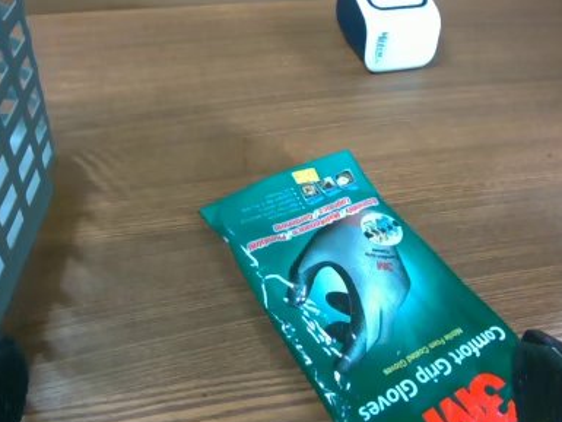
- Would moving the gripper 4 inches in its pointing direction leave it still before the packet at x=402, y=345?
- yes
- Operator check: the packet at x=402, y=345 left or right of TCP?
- That's right.
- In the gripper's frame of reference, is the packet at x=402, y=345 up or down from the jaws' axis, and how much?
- Move the gripper 5.4 inches down.
